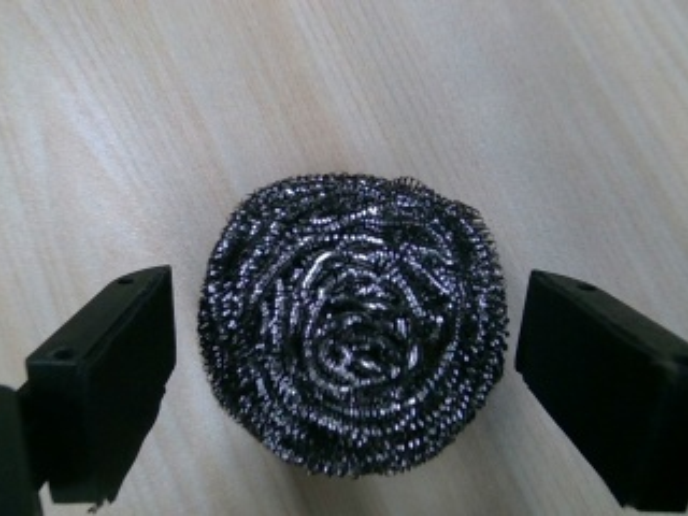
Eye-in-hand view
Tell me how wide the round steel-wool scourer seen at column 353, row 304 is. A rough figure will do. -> about 6 cm
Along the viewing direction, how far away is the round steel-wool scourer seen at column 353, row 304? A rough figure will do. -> about 8 cm
